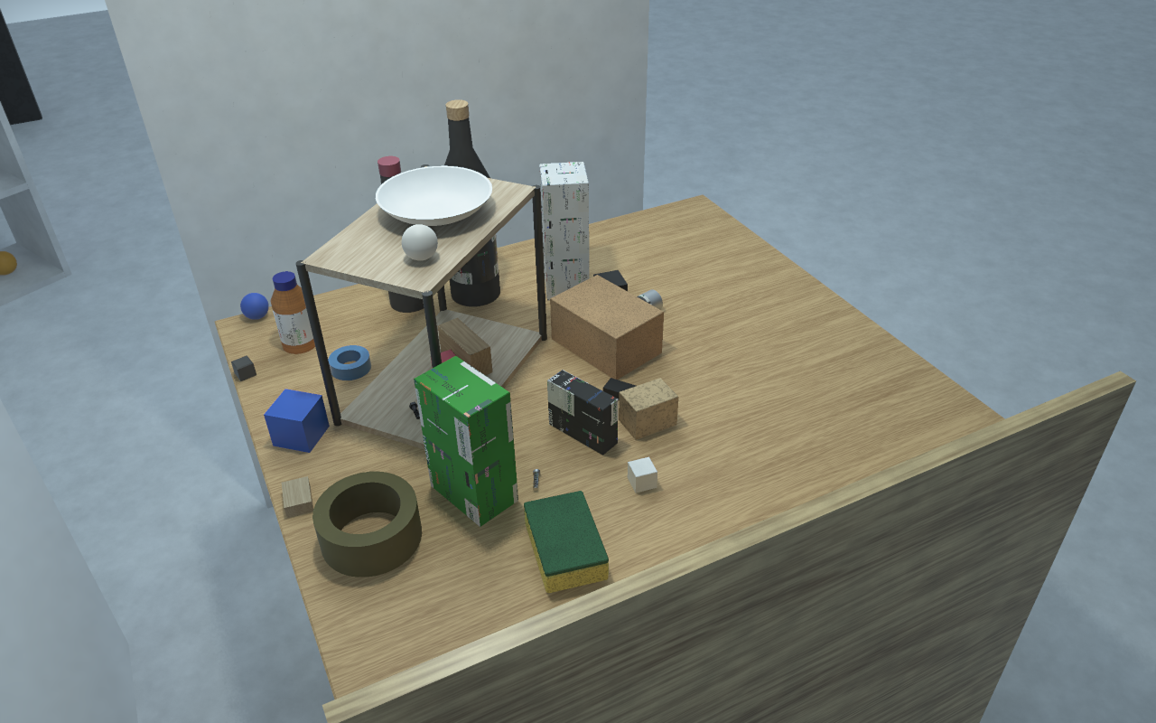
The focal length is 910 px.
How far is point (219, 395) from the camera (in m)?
2.18
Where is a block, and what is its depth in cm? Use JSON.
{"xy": [297, 497], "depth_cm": 103.2}
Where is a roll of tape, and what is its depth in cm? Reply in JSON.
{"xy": [351, 369], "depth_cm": 121.7}
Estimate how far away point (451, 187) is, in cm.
113.6
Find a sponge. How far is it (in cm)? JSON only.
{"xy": [565, 541], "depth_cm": 95.1}
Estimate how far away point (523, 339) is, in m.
1.28
